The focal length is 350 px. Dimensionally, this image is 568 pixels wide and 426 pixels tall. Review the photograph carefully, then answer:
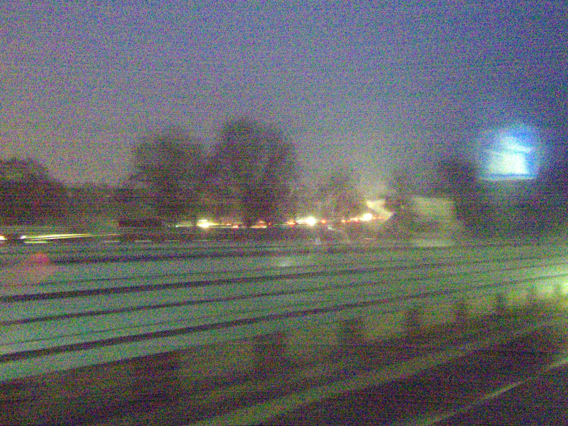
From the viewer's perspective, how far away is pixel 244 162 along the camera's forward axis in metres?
31.5

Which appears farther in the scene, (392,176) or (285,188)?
(392,176)

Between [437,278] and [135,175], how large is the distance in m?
25.8

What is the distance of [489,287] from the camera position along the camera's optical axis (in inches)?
190

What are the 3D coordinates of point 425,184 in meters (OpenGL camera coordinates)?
(1.58, 0.31, -4.04)

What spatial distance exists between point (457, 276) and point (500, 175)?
297cm

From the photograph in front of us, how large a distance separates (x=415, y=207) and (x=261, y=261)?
2.13 meters

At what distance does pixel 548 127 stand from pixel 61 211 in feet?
49.8

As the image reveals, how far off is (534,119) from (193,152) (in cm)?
2634

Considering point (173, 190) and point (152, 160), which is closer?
point (152, 160)

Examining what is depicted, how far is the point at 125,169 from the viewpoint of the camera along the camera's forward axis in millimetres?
27343

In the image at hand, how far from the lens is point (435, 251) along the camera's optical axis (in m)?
4.11

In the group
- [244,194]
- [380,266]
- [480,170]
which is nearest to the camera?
[380,266]

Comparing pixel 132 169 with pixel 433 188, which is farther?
pixel 132 169

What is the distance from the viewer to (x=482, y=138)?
6.74 metres

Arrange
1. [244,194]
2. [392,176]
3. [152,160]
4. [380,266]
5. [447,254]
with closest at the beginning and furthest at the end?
[380,266] → [447,254] → [152,160] → [244,194] → [392,176]

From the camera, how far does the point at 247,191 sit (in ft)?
101

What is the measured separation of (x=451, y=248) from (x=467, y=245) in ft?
1.30

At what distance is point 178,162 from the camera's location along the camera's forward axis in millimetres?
27404

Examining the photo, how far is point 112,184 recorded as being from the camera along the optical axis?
27.7 metres

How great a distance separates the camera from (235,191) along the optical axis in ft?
111

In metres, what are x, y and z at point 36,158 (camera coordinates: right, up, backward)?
(-37.71, 7.93, -51.11)

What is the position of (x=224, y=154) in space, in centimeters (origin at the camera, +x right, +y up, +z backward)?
(-551, 521, -3211)
